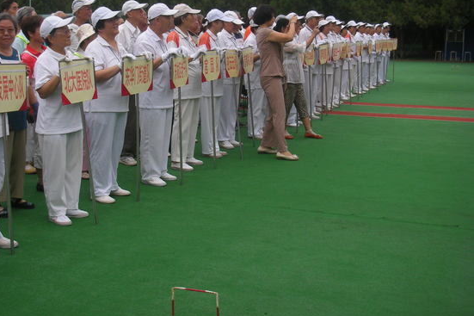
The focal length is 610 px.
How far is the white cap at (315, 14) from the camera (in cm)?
985.3
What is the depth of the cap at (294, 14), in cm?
907.2
